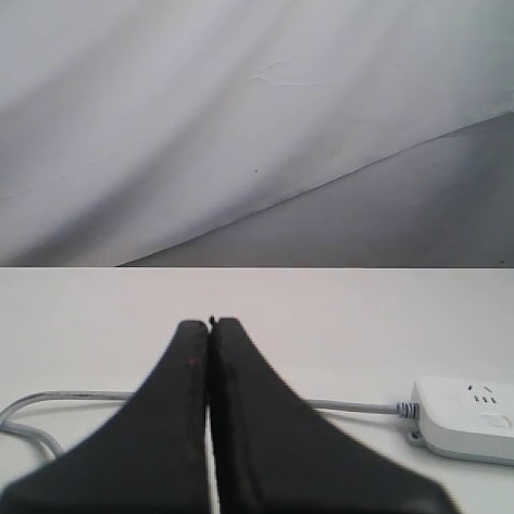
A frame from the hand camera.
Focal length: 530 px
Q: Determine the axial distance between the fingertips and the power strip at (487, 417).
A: roughly 22.8 centimeters
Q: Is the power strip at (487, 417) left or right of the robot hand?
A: right
